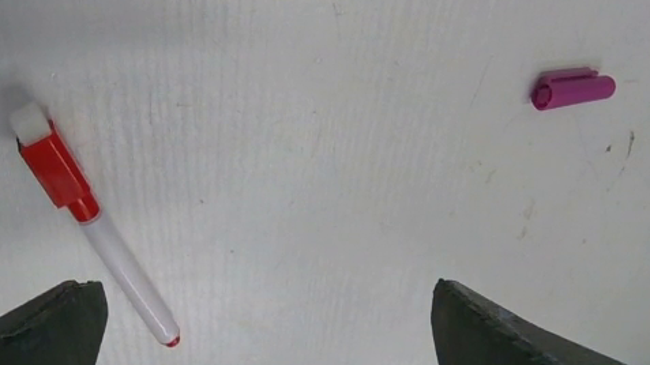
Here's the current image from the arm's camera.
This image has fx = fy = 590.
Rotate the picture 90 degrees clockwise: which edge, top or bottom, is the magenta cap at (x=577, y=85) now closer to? bottom
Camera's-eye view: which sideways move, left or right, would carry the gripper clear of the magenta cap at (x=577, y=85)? left
